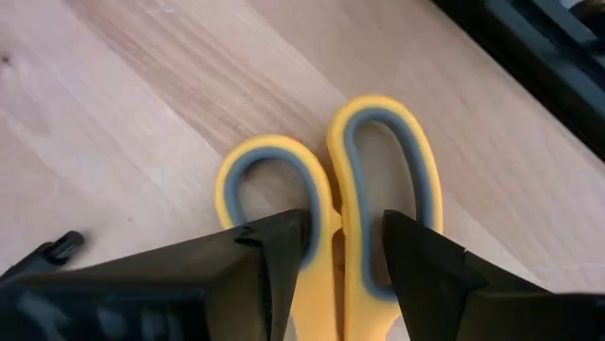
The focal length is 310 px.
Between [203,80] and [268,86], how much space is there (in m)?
0.023

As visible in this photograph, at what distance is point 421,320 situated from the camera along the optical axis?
73 mm

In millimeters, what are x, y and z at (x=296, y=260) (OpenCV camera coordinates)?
(-3, 26, 93)

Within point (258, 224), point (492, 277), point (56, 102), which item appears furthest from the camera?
point (56, 102)

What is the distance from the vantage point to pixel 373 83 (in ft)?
0.357

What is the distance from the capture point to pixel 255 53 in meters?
0.109

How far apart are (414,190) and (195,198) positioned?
3.01 inches

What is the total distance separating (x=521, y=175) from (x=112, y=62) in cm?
15.2

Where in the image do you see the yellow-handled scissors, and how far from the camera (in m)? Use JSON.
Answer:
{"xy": [358, 180], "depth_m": 0.100}

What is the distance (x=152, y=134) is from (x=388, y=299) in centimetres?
9.9

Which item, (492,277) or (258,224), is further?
(258,224)

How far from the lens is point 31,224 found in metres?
0.109

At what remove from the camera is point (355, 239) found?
99 millimetres

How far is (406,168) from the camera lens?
109 millimetres

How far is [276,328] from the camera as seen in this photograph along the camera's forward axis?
0.072 meters

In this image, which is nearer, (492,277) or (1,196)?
(492,277)

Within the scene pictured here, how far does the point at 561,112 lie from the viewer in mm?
110

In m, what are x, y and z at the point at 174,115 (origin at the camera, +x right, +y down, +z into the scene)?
(-0.047, -0.021, 0.109)
